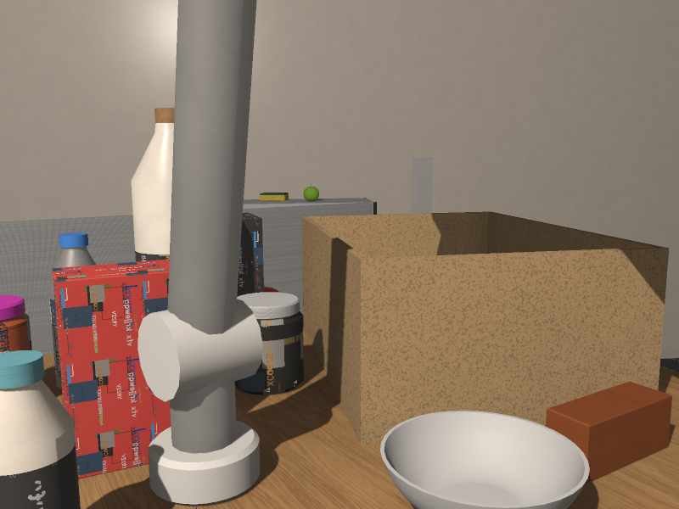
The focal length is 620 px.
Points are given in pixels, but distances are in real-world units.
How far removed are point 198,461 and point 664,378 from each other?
54.9cm

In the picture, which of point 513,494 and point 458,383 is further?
point 458,383

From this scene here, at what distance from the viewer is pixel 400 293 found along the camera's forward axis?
546 millimetres

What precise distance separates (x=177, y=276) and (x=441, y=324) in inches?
9.45

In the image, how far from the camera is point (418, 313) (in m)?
0.552

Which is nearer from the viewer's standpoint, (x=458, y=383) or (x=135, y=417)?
(x=135, y=417)

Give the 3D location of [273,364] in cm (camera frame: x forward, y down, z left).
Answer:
(67.0, 11.9, 7.1)

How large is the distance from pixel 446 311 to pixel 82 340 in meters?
0.307

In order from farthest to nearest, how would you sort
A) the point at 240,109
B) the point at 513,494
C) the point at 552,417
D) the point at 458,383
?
1. the point at 458,383
2. the point at 552,417
3. the point at 513,494
4. the point at 240,109

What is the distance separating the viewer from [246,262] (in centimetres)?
79.8

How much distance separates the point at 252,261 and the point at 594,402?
443mm

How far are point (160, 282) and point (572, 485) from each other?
1.146 ft

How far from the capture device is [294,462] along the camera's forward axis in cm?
53.0

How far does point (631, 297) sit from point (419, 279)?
21.2cm

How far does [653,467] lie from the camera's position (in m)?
0.517

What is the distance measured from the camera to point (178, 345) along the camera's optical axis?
0.440m

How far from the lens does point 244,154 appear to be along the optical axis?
44.0 cm

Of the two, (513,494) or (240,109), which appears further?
(513,494)

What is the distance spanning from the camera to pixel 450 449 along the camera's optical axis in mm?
511

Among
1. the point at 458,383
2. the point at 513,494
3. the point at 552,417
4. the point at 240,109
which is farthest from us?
the point at 458,383

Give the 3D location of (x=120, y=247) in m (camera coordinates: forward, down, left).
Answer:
(1.029, -0.012, 0.363)

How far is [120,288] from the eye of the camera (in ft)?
1.634

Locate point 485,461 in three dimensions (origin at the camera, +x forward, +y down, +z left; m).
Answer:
(0.504, 0.168, -0.118)
